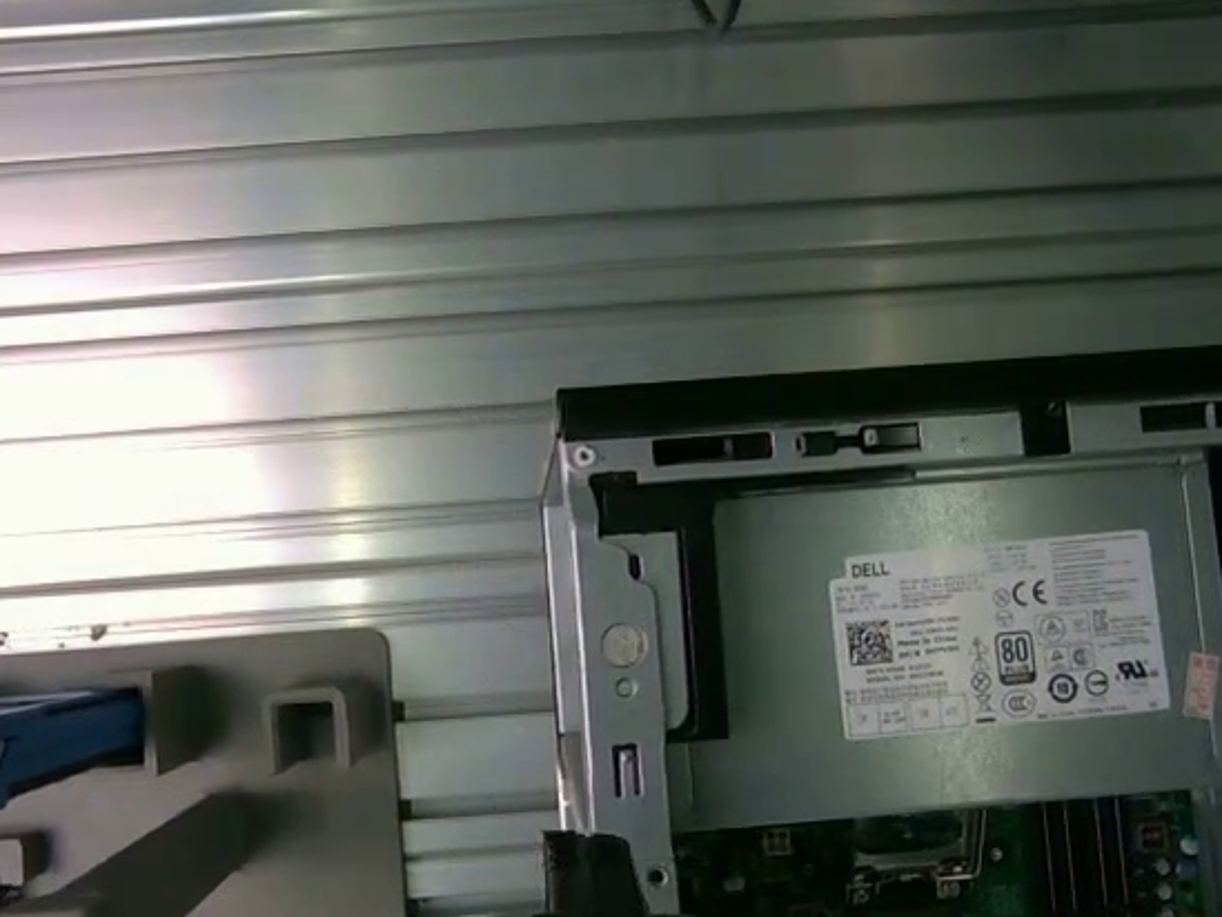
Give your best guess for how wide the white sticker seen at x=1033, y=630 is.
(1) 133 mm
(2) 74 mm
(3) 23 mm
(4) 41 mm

(4) 41 mm

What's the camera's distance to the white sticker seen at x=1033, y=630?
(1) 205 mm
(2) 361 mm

(1) 205 mm

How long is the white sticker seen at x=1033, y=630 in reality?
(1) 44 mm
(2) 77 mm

(2) 77 mm

